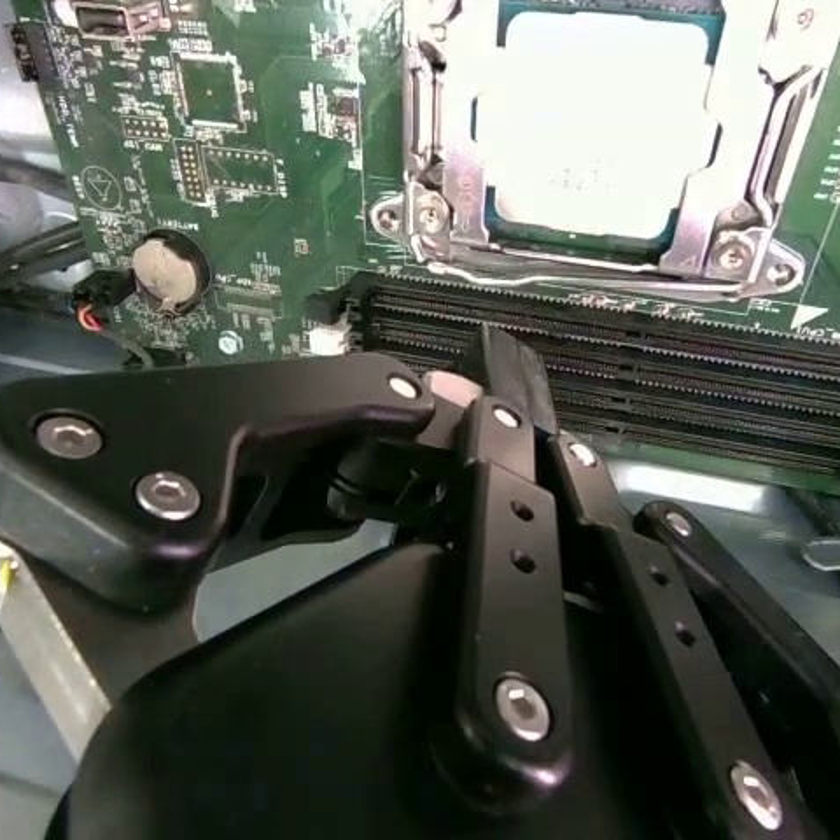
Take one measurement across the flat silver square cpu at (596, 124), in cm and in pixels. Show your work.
True size ≈ 4.7 cm
Edge pixels: (482, 114), (709, 134)
Apparent size = √((709 - 482)² + (134 - 114)²) = 228 px
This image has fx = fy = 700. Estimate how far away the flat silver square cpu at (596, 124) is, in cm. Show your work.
Distance = focal length × true size / apparent size = 700 × 4.7 / 228 = 14.4 cm
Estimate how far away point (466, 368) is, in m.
0.151
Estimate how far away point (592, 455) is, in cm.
13.1
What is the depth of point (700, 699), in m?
0.075
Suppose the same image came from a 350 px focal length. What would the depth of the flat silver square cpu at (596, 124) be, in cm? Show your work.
Distance = focal length × true size / apparent size = 350 × 4.7 / 228 = 7.2 cm
